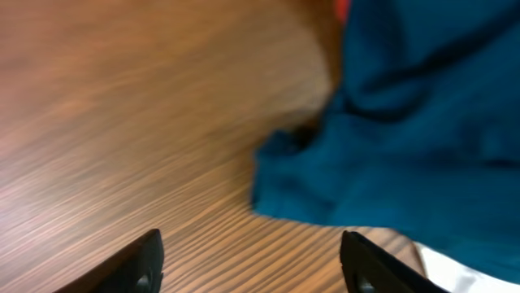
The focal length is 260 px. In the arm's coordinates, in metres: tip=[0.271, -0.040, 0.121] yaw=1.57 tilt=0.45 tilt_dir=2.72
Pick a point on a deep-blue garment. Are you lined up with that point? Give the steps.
Deep-blue garment: pixel (407, 166)
Spot straight below the gripper: (228, 183)
Gap right in the picture ~ 0.153 m
Gap up in the picture ~ 0.014 m
Picture right, in the arm's axes = (cos(yaw), sin(yaw)) = (cos(1.57), sin(1.57)) = (0.001, 1.000)
Picture up, in the arm's axes = (-sin(yaw), cos(yaw)) = (-1.000, 0.001)
Move = gap right * picture right + gap up * picture up = 0.153 * (0.001, 1.000) + 0.014 * (-1.000, 0.001) = (-0.014, 0.153) m
Target = tip + move = (0.271, -0.040) + (-0.014, 0.153) = (0.257, 0.113) m
Length of the move = sqrt((-0.014)**2 + 0.153**2) = 0.154 m
Lined up (within 0.02 m)? 0.154 >= 0.02, so no
